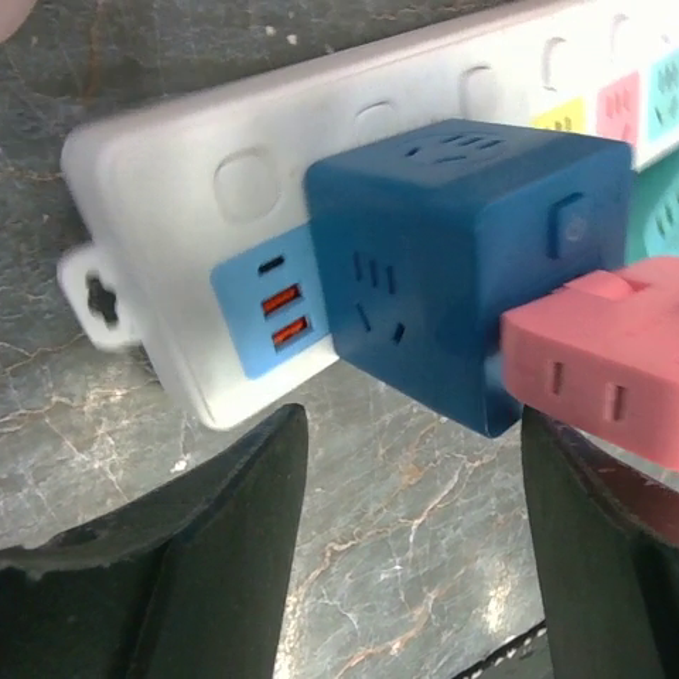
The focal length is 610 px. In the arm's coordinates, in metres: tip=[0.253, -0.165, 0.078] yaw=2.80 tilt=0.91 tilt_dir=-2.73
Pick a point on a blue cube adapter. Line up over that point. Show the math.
Blue cube adapter: pixel (449, 256)
Going straight down, the gripper lands at: (411, 417)
Offset right in the picture ≈ -0.003 m
Offset up in the picture ≈ 0.041 m
Picture right, in the arm's axes = (cos(yaw), sin(yaw)) = (cos(2.80), sin(2.80)) = (-0.942, 0.335)
Picture up, in the arm's axes = (-sin(yaw), cos(yaw)) = (-0.335, -0.942)
Move = offset right × picture right + offset up × picture up = -0.003 × (-0.942, 0.335) + 0.041 × (-0.335, -0.942) = (-0.011, -0.040) m
New position = tip + move = (0.253, -0.165) + (-0.011, -0.040) = (0.242, -0.205) m
Distance to move = √((-0.011)² + (-0.040)²) = 0.041 m
Lined up to begin with (within 0.02 m)? 0.041 ≥ 0.02, so no
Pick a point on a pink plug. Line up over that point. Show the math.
Pink plug: pixel (672, 374)
Going straight down, the gripper lands at: (411, 417)
Offset right in the picture ≈ -0.002 m
Offset up in the picture ≈ 0.028 m
Picture right, in the arm's axes = (cos(yaw), sin(yaw)) = (cos(2.80), sin(2.80)) = (-0.942, 0.335)
Picture up, in the arm's axes = (-sin(yaw), cos(yaw)) = (-0.335, -0.942)
Move = offset right × picture right + offset up × picture up = -0.002 × (-0.942, 0.335) + 0.028 × (-0.335, -0.942) = (-0.007, -0.027) m
New position = tip + move = (0.253, -0.165) + (-0.007, -0.027) = (0.246, -0.192) m
Distance to move = √((-0.007)² + (-0.027)²) = 0.028 m
Lined up to begin with (within 0.02 m)? 0.028 ≥ 0.02, so no
